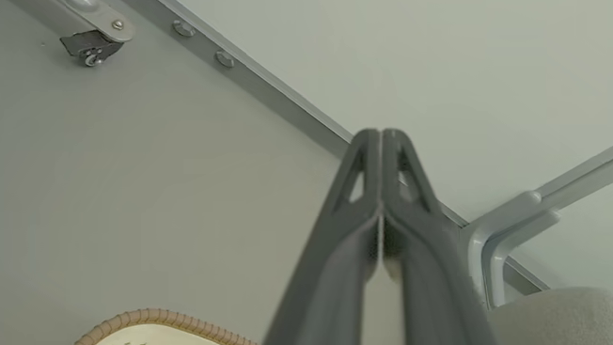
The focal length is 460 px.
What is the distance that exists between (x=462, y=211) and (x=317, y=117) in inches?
13.89

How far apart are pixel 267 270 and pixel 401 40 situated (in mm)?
385

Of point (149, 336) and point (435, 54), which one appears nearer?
point (149, 336)

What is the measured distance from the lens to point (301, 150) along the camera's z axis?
0.836m

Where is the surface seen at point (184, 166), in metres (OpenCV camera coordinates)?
(-0.165, -0.009, 0.665)

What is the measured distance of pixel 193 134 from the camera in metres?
0.702

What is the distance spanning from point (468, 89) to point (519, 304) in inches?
13.21

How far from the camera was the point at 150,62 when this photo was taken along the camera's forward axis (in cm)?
71.9

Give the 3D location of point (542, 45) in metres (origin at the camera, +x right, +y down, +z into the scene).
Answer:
(0.349, -0.186, 0.633)

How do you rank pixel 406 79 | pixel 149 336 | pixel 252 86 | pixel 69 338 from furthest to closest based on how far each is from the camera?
1. pixel 252 86
2. pixel 406 79
3. pixel 69 338
4. pixel 149 336

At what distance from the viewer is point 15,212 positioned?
51.2 cm

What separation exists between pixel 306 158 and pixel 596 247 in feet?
2.037

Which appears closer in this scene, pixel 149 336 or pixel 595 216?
pixel 149 336

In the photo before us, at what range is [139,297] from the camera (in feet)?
1.798

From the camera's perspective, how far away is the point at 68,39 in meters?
0.595

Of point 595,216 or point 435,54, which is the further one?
point 595,216

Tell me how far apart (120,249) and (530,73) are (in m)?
0.610

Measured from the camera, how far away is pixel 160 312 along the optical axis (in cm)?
39.4

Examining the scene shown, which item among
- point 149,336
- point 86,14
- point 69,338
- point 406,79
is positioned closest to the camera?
point 149,336

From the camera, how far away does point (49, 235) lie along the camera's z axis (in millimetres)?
521

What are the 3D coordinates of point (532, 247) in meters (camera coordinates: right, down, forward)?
(0.471, 0.159, 0.932)

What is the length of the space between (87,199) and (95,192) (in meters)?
0.013

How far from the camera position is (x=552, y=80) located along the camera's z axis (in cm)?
67.0
